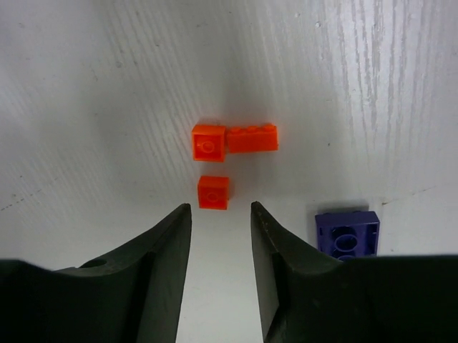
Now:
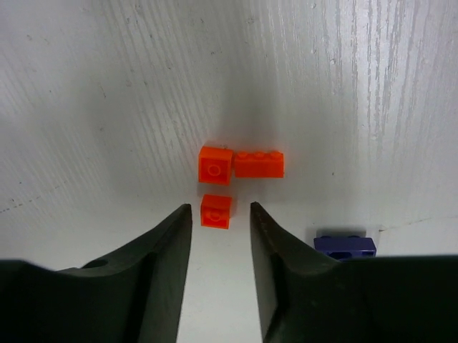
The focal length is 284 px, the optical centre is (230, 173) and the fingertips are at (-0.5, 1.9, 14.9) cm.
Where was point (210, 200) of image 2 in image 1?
[206, 180]
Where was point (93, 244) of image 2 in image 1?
[94, 238]
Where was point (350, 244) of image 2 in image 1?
[353, 219]
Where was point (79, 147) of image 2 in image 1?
[75, 136]
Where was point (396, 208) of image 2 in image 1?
[397, 177]
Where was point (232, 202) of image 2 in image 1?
[229, 182]
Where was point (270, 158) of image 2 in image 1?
[263, 131]
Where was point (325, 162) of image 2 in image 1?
[320, 132]
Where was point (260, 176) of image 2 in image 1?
[254, 150]
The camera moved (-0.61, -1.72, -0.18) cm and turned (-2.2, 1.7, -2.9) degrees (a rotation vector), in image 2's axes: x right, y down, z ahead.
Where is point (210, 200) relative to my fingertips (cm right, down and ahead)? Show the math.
Match in image 1: (206, 180)
Lens distortion: small
With the camera's turn undone = (206, 180) rotated by (2.2, -1.7, 2.9) degrees = (197, 168)
Disparity in y = 168 - 200 = -32 px
Pixels from centre = 168 - 173 = -5 px
Depth = (focal length · move down - pixels from centre · move ahead) / disparity = (284 · (-1.72) - (-5) · (-0.18)) / (-32) = (-488.48 - 0.9) / (-32) = -489.38 / (-32) = 15.3 cm
Right of the camera = (x - centre x) · depth / focal length = (210 - 230) · 15.3 / 284 = -1.1 cm
Down from the camera = (y - centre y) · depth / focal length = (200 - 173) · 15.3 / 284 = 1.5 cm
From the fingertips = (right, down, depth) - fingertips = (-1.1, 1.5, 15.3) - (-0.5, 1.9, 14.9) = (-0.6, -0.4, 0.4) cm
Between the fingers? maybe
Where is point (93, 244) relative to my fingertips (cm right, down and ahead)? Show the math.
Match in image 1: (94, 238)
Lens distortion: small
With the camera's turn undone = (94, 238) rotated by (2.2, -1.7, 2.9) degrees = (82, 220)
Disparity in y = 220 - 244 = -24 px
Pixels from centre = 220 - 173 = 47 px
Depth = (focal length · move down - pixels from centre · move ahead) / disparity = (284 · (-1.72) - 47 · (-0.18)) / (-24) = (-488.48 - (-8.46)) / (-24) = -480.02 / (-24) = 20.0 cm
Right of the camera ≈ -9.8 cm
Down from the camera ≈ 5.1 cm
From the fingertips = (right, down, depth) - fingertips = (-9.8, 5.1, 20.0) - (-0.5, 1.9, 14.9) = (-9.3, 3.2, 5.1) cm
Between the fingers? no
